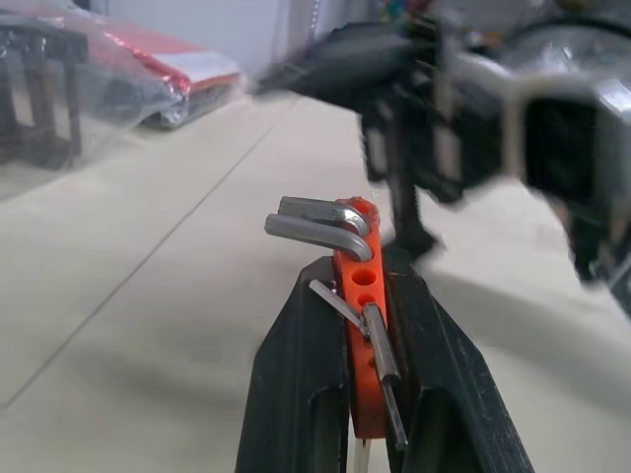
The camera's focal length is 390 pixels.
**Question:** When you look at this photo, can you tell me which of the two, the spot at pixel <181, 266> or the orange holder @ <363, 396>, is positioned farther away from the camera that took it?
**Answer:** The spot at pixel <181, 266>

**Question:** In this picture, how far from the camera is the spot at pixel <219, 210>?
**Answer:** 0.317 m

**Question:** between the spot at pixel <376, 431> and the spot at pixel <144, 101> which is further from camera
**Answer:** The spot at pixel <144, 101>

**Question:** Give the depth of the spot at pixel <24, 396> relative to the camera.
**Answer:** 0.163 m

